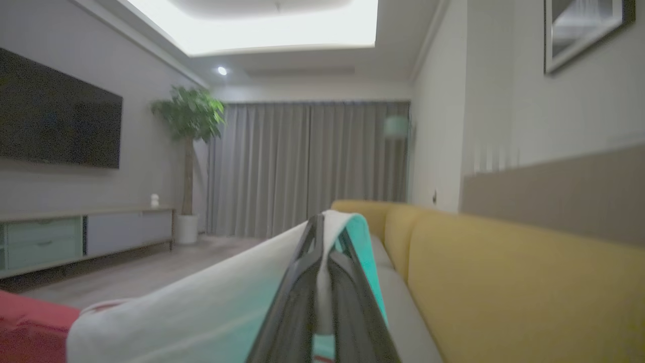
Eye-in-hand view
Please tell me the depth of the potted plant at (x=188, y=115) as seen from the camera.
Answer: 2.816 m.
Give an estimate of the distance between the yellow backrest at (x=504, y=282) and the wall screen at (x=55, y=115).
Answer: 2.794 m.
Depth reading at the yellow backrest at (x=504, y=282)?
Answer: 0.462 m.
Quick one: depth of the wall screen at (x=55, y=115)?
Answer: 1.755 m.
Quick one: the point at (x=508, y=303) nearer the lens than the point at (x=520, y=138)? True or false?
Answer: True.
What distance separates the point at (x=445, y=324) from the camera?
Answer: 0.698 m.
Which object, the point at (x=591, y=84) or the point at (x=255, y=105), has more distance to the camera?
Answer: The point at (x=255, y=105).
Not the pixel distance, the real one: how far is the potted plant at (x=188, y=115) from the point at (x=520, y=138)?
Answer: 3.080 m.
